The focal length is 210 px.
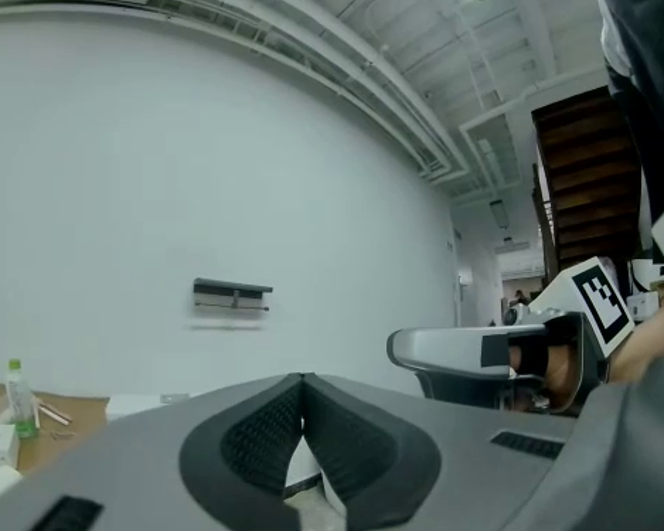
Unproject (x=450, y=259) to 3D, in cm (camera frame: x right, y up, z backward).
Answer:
(150.1, 7.3, -258.5)

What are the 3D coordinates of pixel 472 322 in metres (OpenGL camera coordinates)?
(2.120, -0.831, -2.947)

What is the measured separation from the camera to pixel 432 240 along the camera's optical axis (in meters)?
2.238

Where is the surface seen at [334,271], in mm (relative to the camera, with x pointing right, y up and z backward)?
(16, -31, -1165)

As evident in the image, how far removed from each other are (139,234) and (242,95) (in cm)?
94.4

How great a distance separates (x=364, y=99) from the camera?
1.546 m

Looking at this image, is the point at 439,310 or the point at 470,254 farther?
the point at 470,254

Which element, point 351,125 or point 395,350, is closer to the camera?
point 395,350

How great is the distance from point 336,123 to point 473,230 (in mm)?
3521

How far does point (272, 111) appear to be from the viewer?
1062 millimetres

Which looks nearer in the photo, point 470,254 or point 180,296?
point 180,296

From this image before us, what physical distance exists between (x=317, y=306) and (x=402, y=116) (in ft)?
5.618

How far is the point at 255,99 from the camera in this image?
995 millimetres

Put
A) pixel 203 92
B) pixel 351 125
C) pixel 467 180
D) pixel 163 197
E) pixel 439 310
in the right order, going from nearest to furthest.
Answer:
pixel 163 197
pixel 203 92
pixel 351 125
pixel 439 310
pixel 467 180

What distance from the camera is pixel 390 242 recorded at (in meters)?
1.605

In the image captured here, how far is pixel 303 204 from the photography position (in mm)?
1093

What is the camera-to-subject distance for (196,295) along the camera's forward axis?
0.676 m

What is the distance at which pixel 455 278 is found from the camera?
8.549ft

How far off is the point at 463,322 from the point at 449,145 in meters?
2.126

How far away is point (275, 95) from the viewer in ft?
3.617

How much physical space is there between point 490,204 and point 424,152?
171.5cm

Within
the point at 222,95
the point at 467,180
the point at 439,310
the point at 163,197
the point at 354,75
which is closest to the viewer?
the point at 163,197

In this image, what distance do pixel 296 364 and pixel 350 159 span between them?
1.374 m
